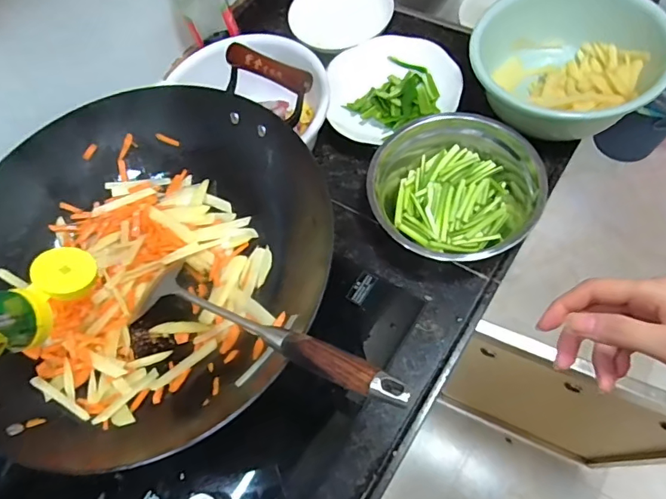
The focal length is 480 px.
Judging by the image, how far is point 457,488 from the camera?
1188 millimetres

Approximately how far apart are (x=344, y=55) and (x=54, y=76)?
40.7 cm

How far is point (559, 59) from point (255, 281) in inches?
23.04

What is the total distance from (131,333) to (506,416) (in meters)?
0.948

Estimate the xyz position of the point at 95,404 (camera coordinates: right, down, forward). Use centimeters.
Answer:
(-23.6, 15.5, 47.3)

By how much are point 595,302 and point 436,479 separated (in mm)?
1029

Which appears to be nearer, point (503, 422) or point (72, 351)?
point (72, 351)

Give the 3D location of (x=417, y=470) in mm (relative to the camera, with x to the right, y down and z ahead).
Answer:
(213, 554, 1193)

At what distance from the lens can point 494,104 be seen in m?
0.659

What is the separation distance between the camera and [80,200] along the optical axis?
1.954 feet

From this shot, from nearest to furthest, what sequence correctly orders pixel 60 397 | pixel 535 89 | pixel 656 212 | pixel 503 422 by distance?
pixel 60 397 < pixel 535 89 < pixel 503 422 < pixel 656 212

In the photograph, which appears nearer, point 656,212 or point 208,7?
point 208,7

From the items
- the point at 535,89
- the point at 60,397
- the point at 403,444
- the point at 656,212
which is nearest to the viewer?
the point at 60,397

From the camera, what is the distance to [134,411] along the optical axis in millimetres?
470

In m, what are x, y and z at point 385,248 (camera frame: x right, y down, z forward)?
(0.071, -0.002, 0.645)

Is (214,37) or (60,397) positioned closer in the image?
(60,397)

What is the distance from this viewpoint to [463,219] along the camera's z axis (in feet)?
2.041

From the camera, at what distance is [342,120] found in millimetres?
722

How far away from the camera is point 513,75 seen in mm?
744

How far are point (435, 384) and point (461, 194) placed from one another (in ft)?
0.811

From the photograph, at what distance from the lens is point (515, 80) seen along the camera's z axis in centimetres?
74.3

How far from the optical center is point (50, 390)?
48.0 centimetres

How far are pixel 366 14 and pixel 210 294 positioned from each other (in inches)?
22.06
